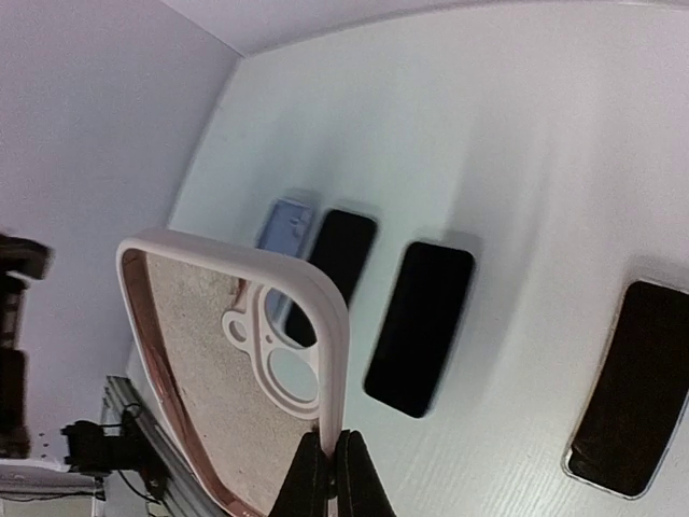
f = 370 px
depth offset point (518, 16) relative to the case located at (231, 355): 20.5cm
distance from camera to point (525, 371): 24.6cm
farther from viewpoint point (72, 502) vs point (523, 179): Point (72, 502)
